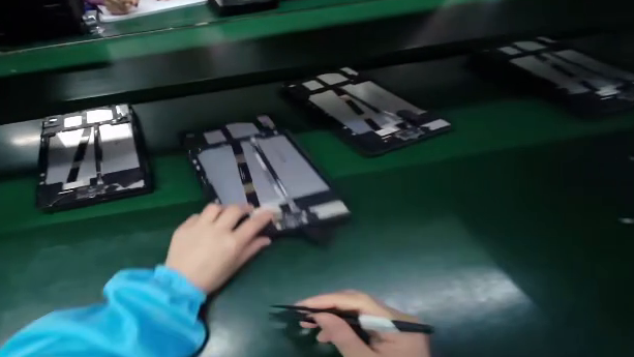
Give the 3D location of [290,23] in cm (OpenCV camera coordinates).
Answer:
(-6.6, -52.2, 85.1)

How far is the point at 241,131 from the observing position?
48.2 cm

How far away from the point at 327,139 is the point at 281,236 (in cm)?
20.8

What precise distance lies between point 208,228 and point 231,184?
105 millimetres

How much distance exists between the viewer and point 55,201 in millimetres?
357

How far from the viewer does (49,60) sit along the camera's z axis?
631 millimetres

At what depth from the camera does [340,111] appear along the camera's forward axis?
57.0cm

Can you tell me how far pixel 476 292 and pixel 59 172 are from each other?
1.756ft

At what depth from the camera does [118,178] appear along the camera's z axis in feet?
1.300

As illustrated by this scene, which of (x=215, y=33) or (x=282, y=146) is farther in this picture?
(x=215, y=33)

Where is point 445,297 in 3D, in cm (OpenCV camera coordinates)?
(12.4, 16.1, 39.9)

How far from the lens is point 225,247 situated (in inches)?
12.29

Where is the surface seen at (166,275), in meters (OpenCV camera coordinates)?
(-0.138, 0.123, 0.288)

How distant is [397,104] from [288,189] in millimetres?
302

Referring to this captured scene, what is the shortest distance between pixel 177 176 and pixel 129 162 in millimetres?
80

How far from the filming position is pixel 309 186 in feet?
1.402

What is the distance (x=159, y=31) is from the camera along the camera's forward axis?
73.2cm

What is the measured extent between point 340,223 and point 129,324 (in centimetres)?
26.6

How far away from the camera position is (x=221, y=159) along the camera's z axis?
1.429 feet
